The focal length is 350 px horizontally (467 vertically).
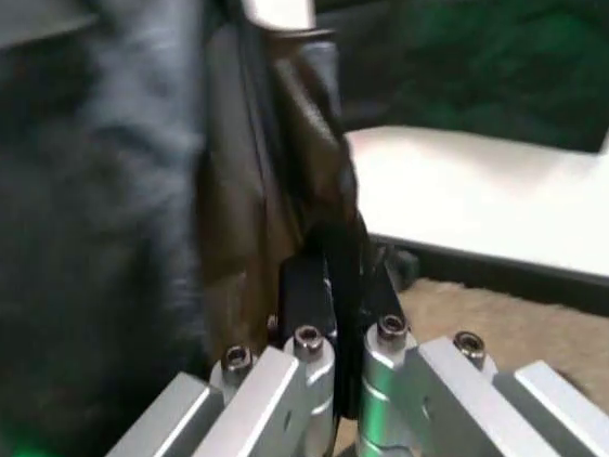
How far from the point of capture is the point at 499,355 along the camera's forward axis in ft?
1.560

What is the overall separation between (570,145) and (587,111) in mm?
30

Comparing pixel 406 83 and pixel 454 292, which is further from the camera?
pixel 454 292

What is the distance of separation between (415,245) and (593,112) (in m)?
0.248

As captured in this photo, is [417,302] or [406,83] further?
[417,302]

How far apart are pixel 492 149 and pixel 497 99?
2.79 inches

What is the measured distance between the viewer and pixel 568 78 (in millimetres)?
343

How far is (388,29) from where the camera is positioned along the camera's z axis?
0.379 m

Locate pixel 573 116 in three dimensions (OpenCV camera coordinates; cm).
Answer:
(26.2, -8.2, 35.6)

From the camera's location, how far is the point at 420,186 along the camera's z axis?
49.5cm

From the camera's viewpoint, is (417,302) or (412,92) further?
(417,302)

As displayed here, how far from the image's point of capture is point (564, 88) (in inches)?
13.71

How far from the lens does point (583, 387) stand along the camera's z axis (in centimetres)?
44.0

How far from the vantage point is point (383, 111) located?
16.84 inches

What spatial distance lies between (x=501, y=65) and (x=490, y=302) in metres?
0.273

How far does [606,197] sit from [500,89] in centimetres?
17.5

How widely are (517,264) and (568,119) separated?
0.190 metres

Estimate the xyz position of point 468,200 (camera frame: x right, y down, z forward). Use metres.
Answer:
(0.218, -0.027, 0.481)

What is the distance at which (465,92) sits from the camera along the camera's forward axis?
38.6 cm

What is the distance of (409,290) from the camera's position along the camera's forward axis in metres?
0.552

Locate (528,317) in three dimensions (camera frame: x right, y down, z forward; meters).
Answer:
(0.313, 0.094, 0.504)
